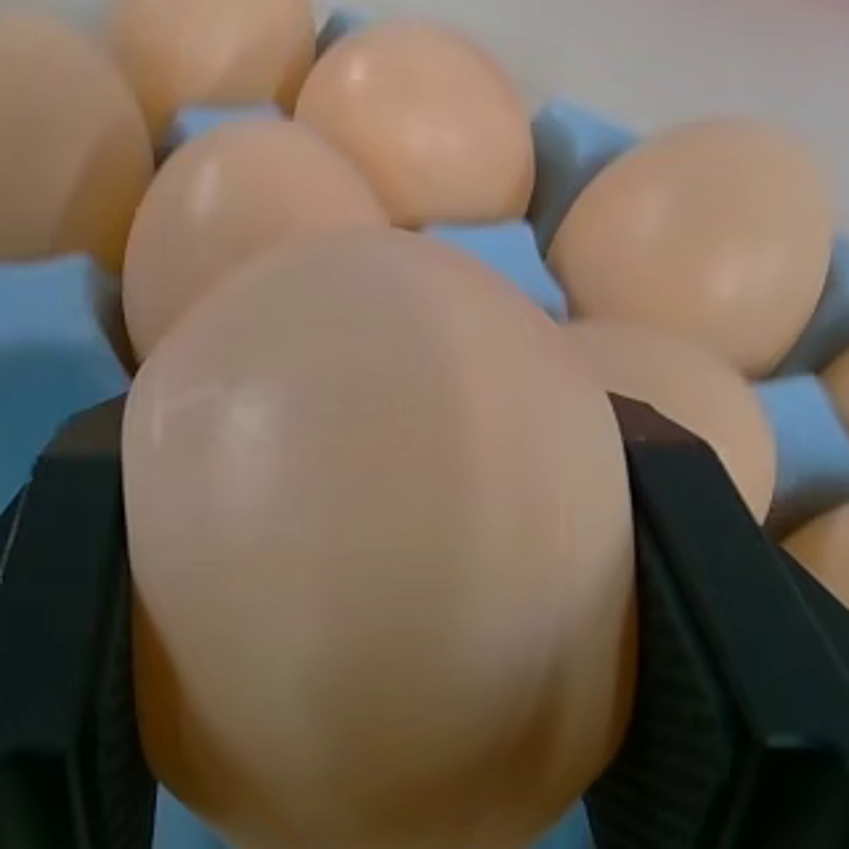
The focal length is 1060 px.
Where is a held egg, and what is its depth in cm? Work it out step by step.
Location: (372, 547)
Endpoints: (133, 577), (633, 540)
Apparent size = sqrt((633 - 133)^2 + (577 - 540)^2) = 501 px
Actual size ≈ 3.2 cm
Depth = focal length * actual size / apparent size = 1060 * 3.2 / 501 = 6.8 cm
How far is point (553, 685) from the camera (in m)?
0.06
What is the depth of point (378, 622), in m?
0.06
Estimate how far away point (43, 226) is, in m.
0.17
